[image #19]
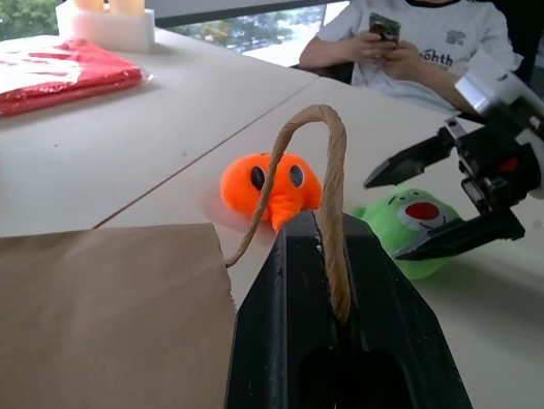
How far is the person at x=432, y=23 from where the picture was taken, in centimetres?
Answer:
around 102.6cm
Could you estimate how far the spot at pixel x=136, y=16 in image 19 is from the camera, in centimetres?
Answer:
around 65.1cm
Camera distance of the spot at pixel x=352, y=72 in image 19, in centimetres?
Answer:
around 108.0cm
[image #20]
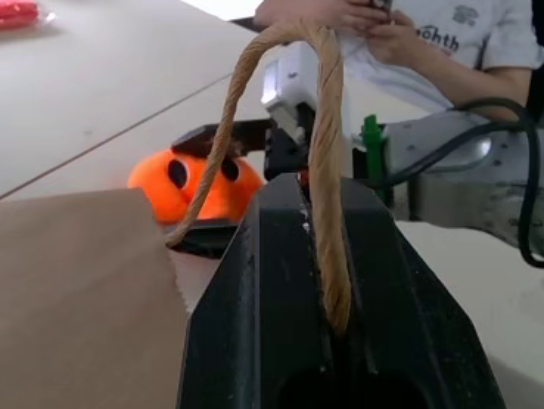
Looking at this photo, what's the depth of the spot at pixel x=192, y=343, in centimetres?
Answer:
around 6.4cm
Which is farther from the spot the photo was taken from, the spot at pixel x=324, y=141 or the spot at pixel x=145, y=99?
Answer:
the spot at pixel x=145, y=99
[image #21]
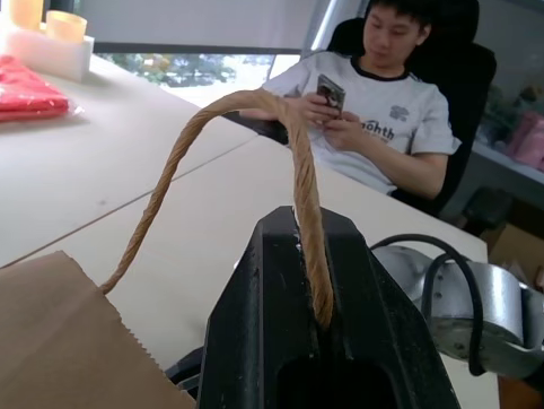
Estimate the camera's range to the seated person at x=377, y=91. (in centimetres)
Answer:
around 114.3cm
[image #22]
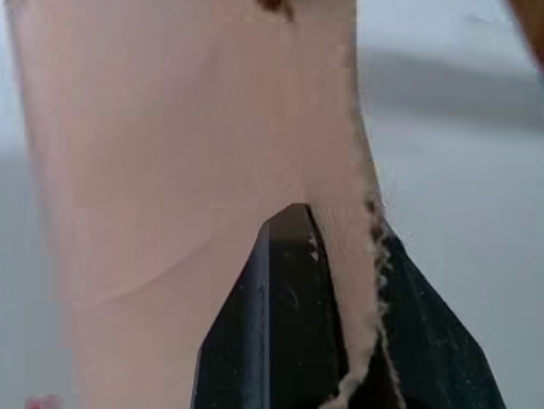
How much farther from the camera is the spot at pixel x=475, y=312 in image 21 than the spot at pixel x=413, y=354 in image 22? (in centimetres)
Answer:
20.5cm
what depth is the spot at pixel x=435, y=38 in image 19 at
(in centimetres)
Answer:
around 102.6cm
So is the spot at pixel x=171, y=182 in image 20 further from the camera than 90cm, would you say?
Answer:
no
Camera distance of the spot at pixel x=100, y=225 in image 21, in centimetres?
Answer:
around 39.4cm
